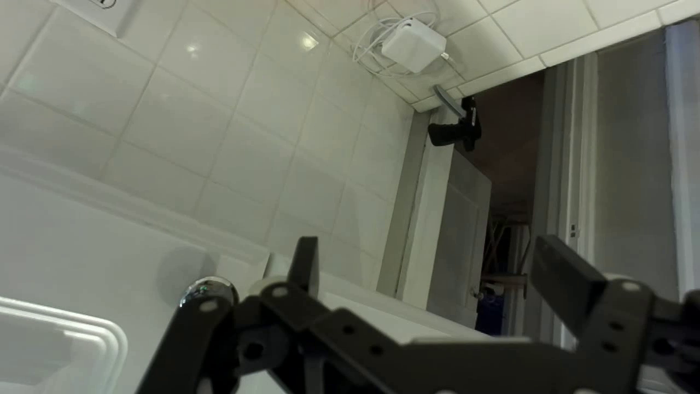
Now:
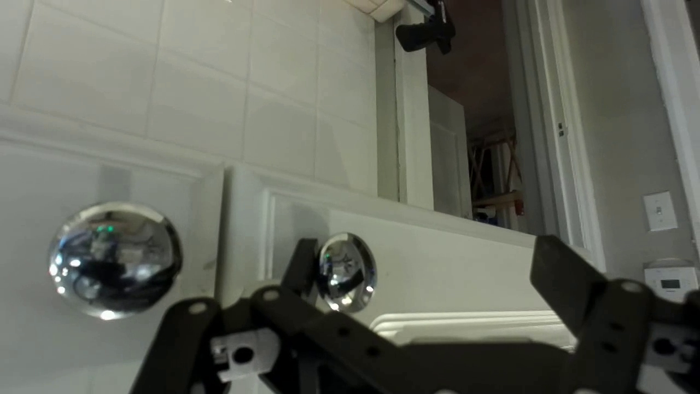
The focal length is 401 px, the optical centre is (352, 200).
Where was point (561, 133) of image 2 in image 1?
[572, 235]
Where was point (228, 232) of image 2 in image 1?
hidden
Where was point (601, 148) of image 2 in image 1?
[609, 257]
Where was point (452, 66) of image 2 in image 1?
[487, 144]
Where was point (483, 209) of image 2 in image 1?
[491, 285]
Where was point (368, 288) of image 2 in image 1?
hidden
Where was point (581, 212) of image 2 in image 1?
hidden
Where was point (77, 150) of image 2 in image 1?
[197, 239]
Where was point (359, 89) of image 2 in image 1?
[387, 166]
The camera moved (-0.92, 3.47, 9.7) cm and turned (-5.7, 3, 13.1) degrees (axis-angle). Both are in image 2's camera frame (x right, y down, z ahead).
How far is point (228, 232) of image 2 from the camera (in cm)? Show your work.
Same point in image 1: hidden, so can't triangulate
Depth ≈ 15.0 cm
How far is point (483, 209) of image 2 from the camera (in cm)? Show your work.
Same point in image 1: (491, 285)
Lens distortion: small
Corrected for the turn = (491, 285) rotated by (5.7, -3, -13.1) degrees = (477, 213)
Disparity in x = 477 - 483 = -6 px, too small to triangulate
Depth ≈ 306.6 cm
